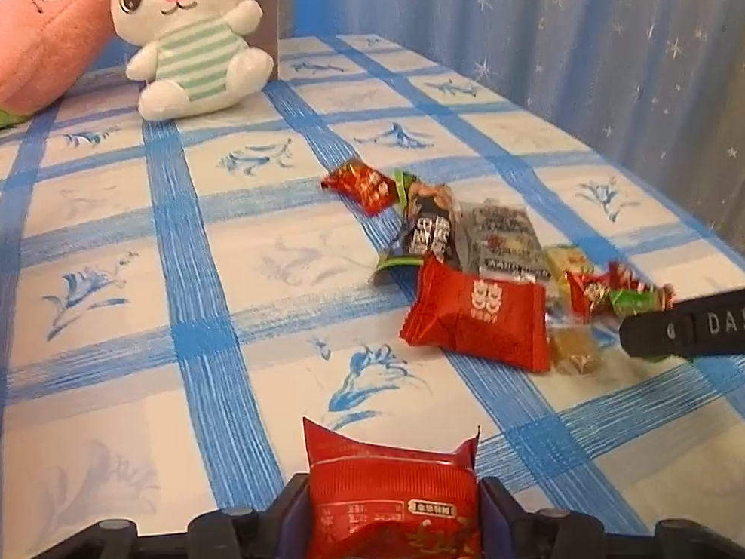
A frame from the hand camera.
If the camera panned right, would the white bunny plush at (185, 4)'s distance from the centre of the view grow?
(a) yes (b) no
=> a
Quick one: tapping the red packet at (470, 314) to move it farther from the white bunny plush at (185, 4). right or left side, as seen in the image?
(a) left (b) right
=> a
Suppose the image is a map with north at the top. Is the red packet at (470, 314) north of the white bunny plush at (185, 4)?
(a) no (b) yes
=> a
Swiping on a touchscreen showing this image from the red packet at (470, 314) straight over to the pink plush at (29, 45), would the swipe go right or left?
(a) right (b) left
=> b
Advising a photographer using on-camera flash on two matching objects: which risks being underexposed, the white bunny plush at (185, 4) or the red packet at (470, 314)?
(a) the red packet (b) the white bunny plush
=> b
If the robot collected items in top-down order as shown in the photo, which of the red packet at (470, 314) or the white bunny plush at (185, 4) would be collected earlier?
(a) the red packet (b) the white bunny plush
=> b
